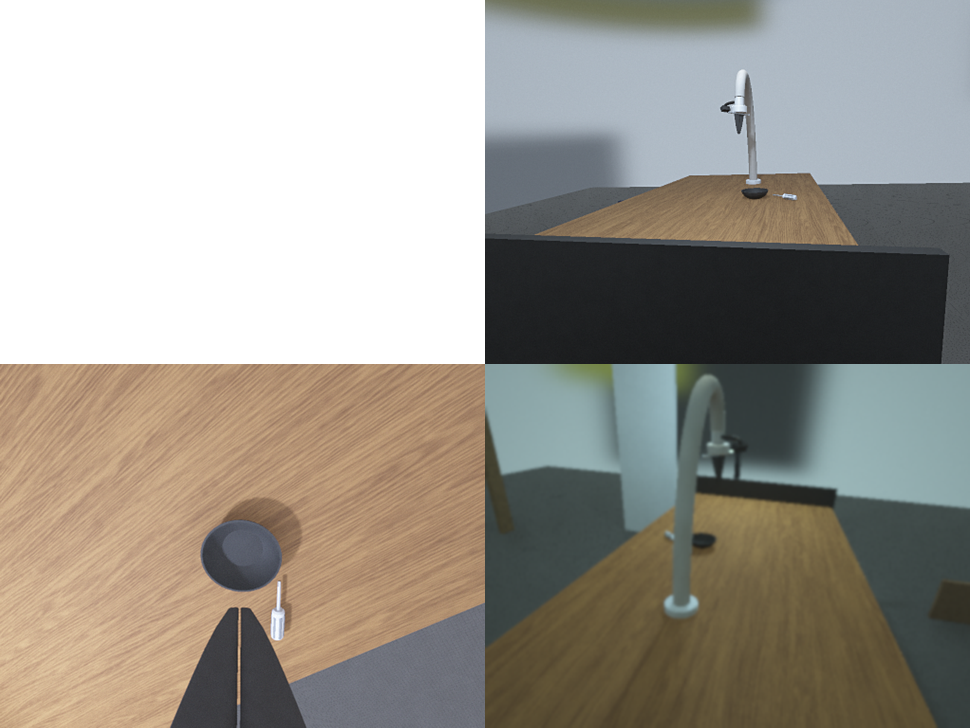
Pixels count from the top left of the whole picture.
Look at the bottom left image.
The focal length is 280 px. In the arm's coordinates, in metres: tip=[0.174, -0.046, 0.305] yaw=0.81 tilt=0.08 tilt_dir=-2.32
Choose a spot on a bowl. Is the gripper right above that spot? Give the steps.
Bowl: at (241, 556)
Spot straight below the gripper: (257, 478)
Error right in the image ≈ -0.021 m
Error up in the image ≈ -0.120 m
Image right, in the arm's axes = (cos(yaw), sin(yaw)) = (cos(0.81), sin(0.81)) = (0.689, 0.724)
Image up, in the arm's axes = (-sin(yaw), cos(yaw)) = (-0.724, 0.689)
Move = error right · image right + error up · image up = -0.021 · (0.689, 0.724) + (-0.120) · (-0.724, 0.689) = (0.072, -0.098) m
Goal = tip + move = (0.174, -0.046) + (0.072, -0.098) = (0.246, -0.144) m
Distance to move = √(0.072² + (-0.098)²) = 0.122 m
Lined up (within 0.02 m)? 0.122 ≥ 0.02, so no
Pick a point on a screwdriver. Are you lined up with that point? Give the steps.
Screwdriver: at (277, 617)
Spot straight below the gripper: (257, 478)
Error right in the image ≈ 0.043 m
Error up in the image ≈ -0.223 m
Image right, in the arm's axes = (cos(yaw), sin(yaw)) = (cos(0.81), sin(0.81)) = (0.689, 0.724)
Image up, in the arm's axes = (-sin(yaw), cos(yaw)) = (-0.724, 0.689)
Move = error right · image right + error up · image up = 0.043 · (0.689, 0.724) + (-0.223) · (-0.724, 0.689) = (0.191, -0.123) m
Goal = tip + move = (0.174, -0.046) + (0.191, -0.123) = (0.365, -0.169) m
Distance to move = √(0.191² + (-0.123)²) = 0.227 m
Lined up (within 0.02 m)? 0.227 ≥ 0.02, so no
